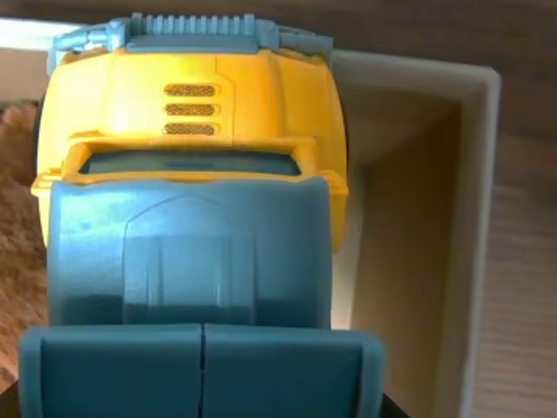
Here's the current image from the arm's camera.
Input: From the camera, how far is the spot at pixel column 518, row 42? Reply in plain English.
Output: I'd say 22.3 cm.
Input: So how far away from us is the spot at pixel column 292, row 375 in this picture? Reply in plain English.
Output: The depth is 6.4 cm.
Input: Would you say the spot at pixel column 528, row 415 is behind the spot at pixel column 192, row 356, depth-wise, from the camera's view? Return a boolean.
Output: true
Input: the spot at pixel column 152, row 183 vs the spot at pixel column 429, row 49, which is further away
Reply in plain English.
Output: The farther one is the spot at pixel column 429, row 49.
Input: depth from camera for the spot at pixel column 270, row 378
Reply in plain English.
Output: About 6.4 cm.
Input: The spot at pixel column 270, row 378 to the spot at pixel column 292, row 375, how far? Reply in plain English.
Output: That's roughly 0.3 cm.
